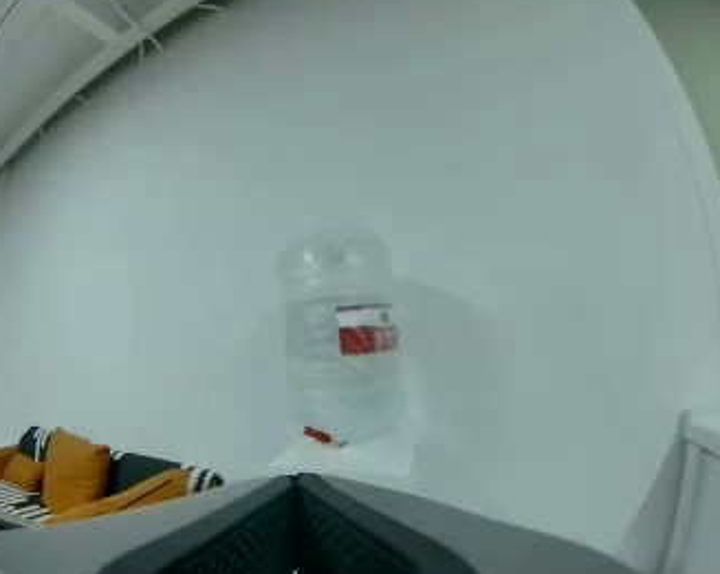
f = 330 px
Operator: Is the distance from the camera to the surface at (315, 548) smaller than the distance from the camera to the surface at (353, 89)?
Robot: Yep
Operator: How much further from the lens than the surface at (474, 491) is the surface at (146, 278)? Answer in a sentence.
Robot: Depth difference is 39.8 cm.
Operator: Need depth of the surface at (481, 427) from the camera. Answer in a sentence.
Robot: It's 82.9 cm away.
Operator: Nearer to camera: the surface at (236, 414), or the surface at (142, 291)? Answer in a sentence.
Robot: The surface at (236, 414) is closer.
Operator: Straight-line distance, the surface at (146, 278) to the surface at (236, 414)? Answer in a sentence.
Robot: The distance is about 69.8 cm.
